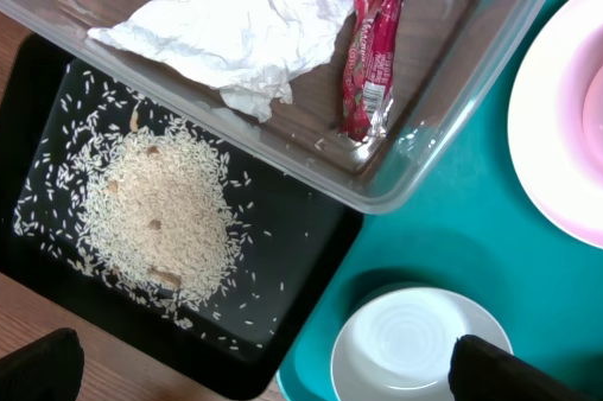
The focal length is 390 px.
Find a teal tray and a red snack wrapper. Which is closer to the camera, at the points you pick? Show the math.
Teal tray: pixel (469, 241), depth ≈ 29.1 cm
Red snack wrapper: pixel (368, 70), depth ≈ 24.1 cm
Comparison: 24.1 < 29.1
Closer to the camera: red snack wrapper
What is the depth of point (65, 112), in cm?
31.7
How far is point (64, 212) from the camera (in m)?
0.33
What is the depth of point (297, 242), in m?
0.31
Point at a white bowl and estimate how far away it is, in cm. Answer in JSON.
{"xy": [400, 333], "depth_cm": 30.4}
